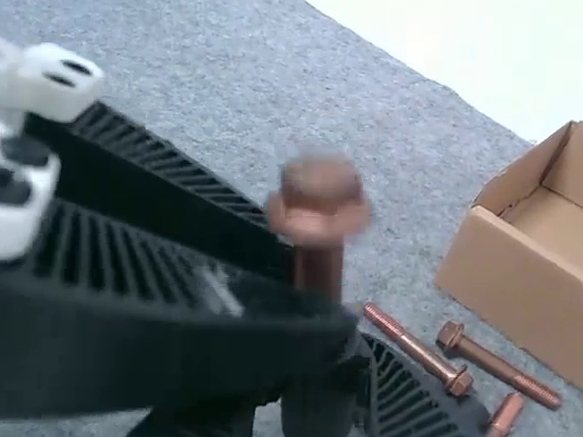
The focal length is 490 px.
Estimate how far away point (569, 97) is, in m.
0.455
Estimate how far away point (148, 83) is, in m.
0.429
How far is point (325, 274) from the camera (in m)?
0.105
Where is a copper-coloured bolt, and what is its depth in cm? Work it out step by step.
Pixel: (451, 340)
Edges: (441, 330), (550, 409)
Span in the image = sqrt((550 - 441)^2 + (409 - 330)^2) = 135 px
True span ≈ 7.4 cm
Distance from the camera = focal length * true span / span in the image = 490 * 7.4 / 135 = 26.9 cm
